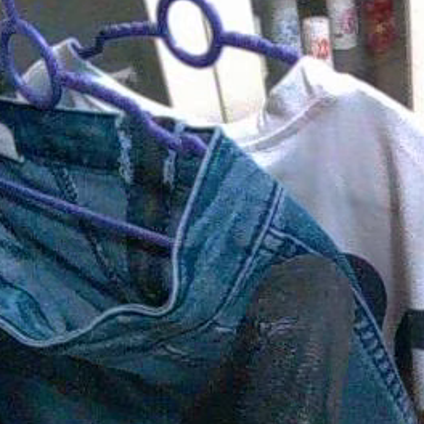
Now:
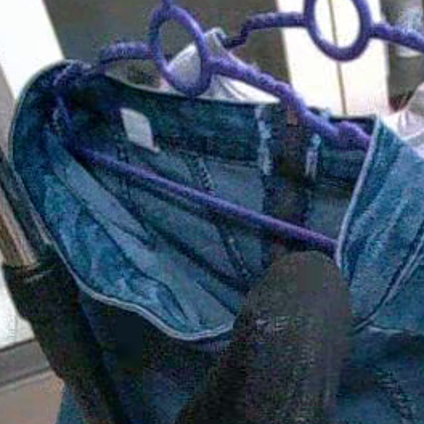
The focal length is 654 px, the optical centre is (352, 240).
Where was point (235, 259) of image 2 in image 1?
[104, 266]
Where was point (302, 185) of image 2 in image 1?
[162, 192]
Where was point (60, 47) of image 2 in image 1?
out of view
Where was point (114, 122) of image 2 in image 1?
out of view
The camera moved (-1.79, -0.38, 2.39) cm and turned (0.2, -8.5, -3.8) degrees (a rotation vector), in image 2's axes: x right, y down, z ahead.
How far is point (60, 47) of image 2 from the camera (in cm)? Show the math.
Match in image 1: out of view, so can't triangulate
Depth by eye: about 67.7 cm
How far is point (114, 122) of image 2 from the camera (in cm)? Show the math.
Match in image 1: out of view, so can't triangulate
Depth by eye: about 36.3 cm
